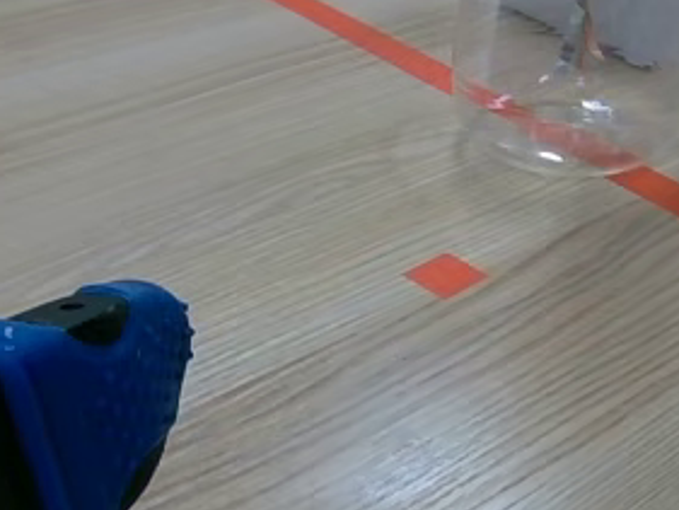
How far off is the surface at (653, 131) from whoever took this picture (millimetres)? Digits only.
357
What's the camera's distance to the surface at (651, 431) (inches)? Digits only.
9.6
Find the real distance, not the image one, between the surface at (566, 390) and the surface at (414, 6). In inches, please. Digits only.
12.1
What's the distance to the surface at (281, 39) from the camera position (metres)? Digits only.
0.479
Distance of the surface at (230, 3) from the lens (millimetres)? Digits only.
521
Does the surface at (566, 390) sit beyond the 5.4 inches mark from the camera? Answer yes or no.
Yes
